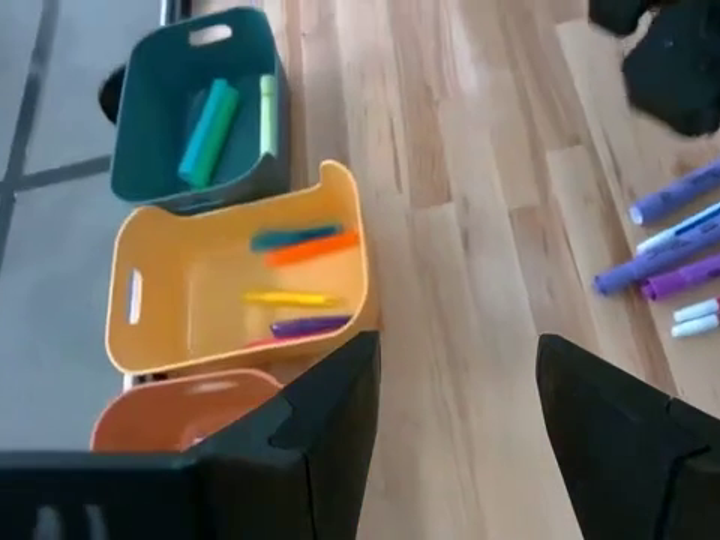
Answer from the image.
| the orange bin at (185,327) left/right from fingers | Left 22.3 centimetres |
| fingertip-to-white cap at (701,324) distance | 31.1 centimetres |
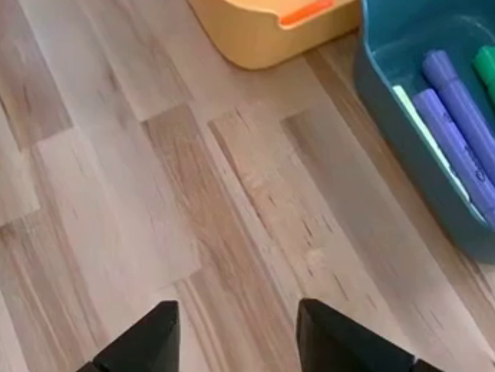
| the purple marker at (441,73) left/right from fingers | Right 15.9 centimetres |
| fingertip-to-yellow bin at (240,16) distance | 23.2 centimetres |
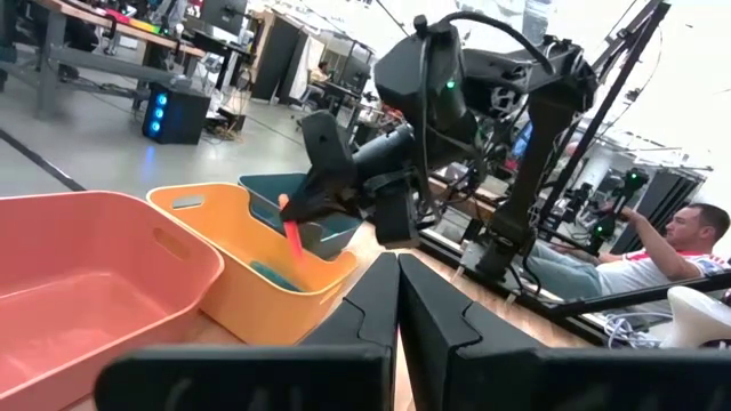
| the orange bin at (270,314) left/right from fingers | Left 9.3 centimetres |
